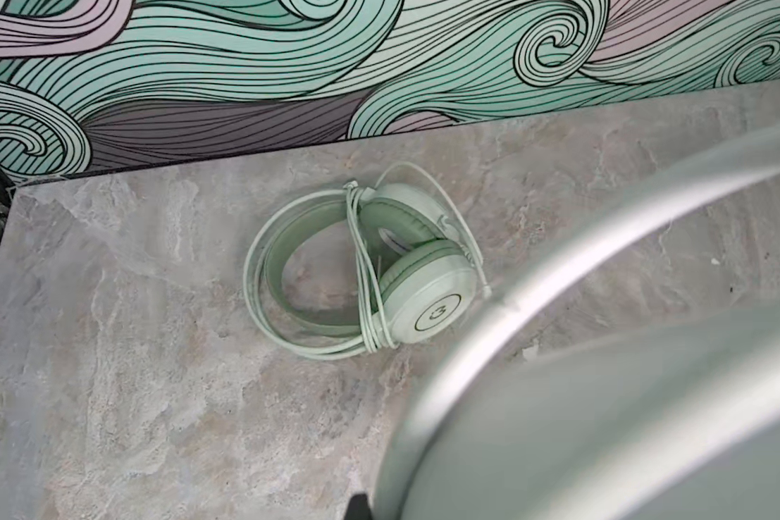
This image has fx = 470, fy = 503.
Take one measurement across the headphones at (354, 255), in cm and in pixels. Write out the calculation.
Physical span ≈ 17.7 cm
Edge pixels: (331, 189), (388, 347)
Apparent span = sqrt((388 - 331)^2 + (347 - 189)^2) = 168 px
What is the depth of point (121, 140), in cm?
60.4
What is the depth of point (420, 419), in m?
0.08
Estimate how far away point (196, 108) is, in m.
0.59
